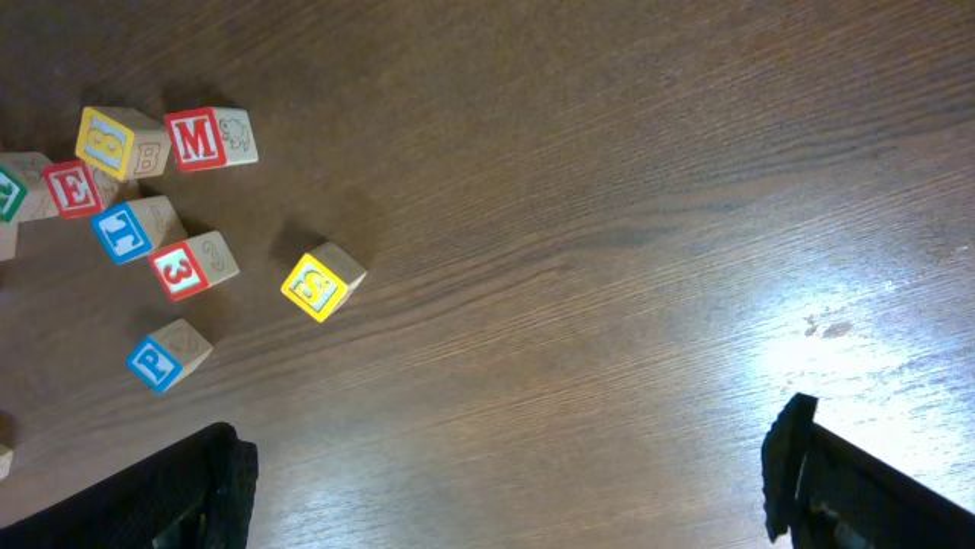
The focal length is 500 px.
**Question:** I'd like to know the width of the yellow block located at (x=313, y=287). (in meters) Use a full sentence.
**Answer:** From the image, the width of the yellow block located at (x=313, y=287) is estimated at 0.031 meters.

